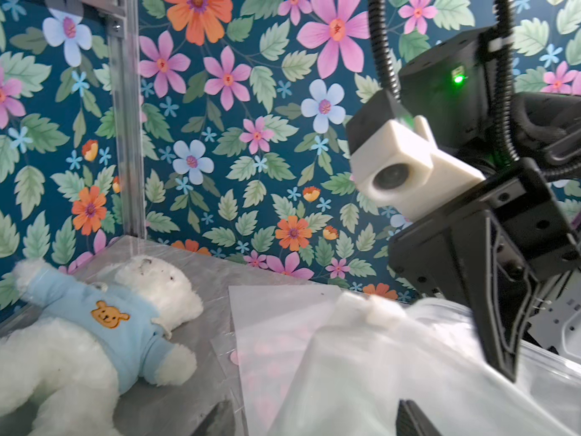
Question: Quick one: fingertip distance to the white plush bear @ (114, 325)?
(1) 52 mm
(2) 97 mm
(3) 337 mm
(4) 181 mm
Answer: (3)

